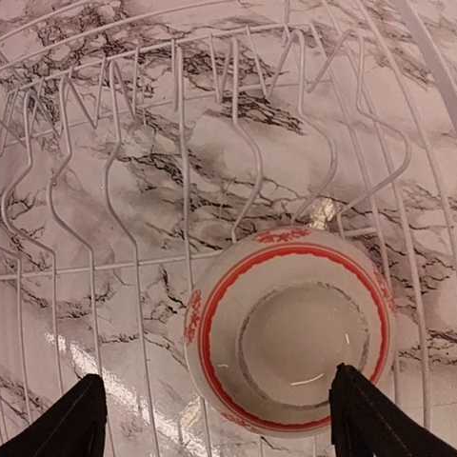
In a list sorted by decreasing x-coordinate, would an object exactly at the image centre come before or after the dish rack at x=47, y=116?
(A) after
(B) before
(B) before
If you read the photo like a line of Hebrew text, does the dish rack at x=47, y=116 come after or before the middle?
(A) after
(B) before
(A) after
